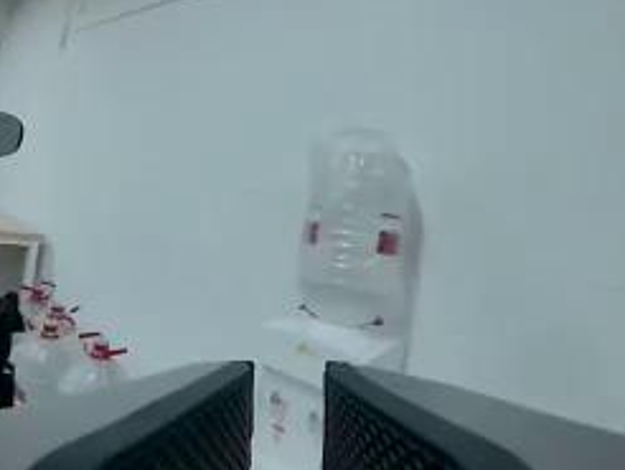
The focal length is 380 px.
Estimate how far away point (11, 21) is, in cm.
329.1
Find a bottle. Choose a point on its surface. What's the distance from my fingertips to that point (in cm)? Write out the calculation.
Where the fingertips would meet: pixel (260, 361), depth ≈ 10.7 cm
Bottle: pixel (351, 255), depth ≈ 85.8 cm
Forward = object depth − fingertip depth = 85.8 − 10.7 = 75.1 cm
Right of the fingertips ≈ 16.1 cm
Down from the fingertips ≈ 11.7 cm
Straight-line distance = √(forward² + right² + down²) = √(75.1² + 16.1² + 11.7²) = 77.7 cm
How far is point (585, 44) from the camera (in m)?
0.852
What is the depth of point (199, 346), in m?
1.338
